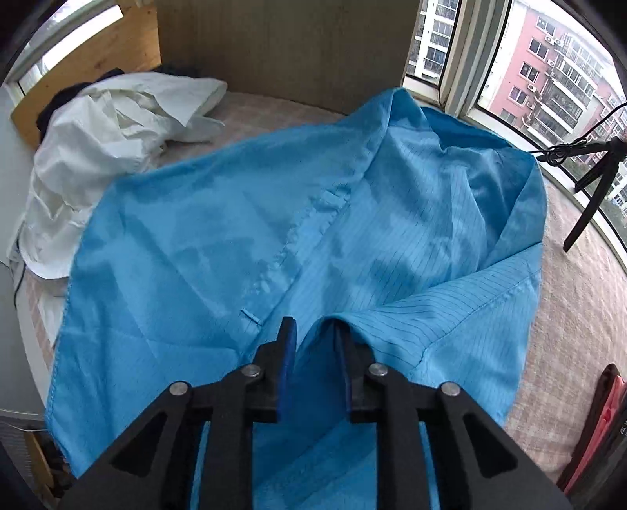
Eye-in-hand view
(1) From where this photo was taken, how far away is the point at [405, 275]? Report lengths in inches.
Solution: 6.3 in
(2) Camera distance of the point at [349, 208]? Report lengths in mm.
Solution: 189 mm
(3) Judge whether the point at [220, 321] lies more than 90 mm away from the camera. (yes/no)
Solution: yes
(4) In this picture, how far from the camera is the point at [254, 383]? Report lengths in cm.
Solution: 7.2 cm
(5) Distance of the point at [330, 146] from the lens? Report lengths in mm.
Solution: 213 mm
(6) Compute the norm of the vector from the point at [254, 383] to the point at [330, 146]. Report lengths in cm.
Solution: 21.0 cm
